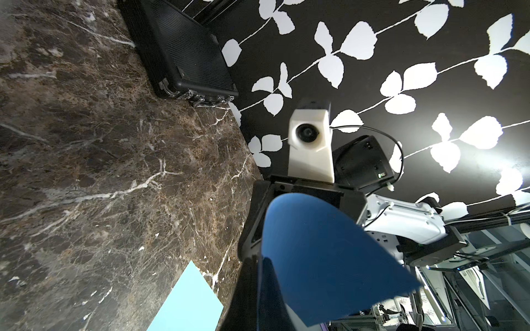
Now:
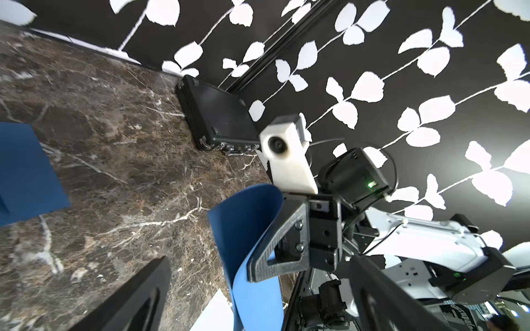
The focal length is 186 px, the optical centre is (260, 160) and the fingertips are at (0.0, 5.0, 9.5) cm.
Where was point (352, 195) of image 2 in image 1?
[359, 182]
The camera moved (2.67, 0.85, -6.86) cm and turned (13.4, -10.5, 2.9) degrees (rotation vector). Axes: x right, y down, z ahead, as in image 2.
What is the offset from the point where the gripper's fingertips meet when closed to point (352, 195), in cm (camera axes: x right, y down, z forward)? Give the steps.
In image 1: (359, 182)
Lens distortion: small
With the camera's turn undone = (359, 182) rotated by (-13.4, 10.5, -2.9) degrees = (419, 227)
Disparity in x = 419 - 352 = 67 px
Pixels from centre = 419 - 260 = 159 px
Depth = (focal length * move right - pixels from centre * move ahead) / disparity = (186 * 2.67 - 159 * (-6.86)) / 67 = (496.62 - (-1090.74)) / 67 = 1587.36 / 67 = 23.7 cm
Right of the camera ≈ 11.8 cm
Down from the camera ≈ 4.2 cm
Offset = (right, down, depth) - fingertips = (11.8, 4.2, 23.7) - (0.0, 5.0, 9.5) = (11.8, -0.8, 14.2) cm
Would closing now pinch that exact spot? no
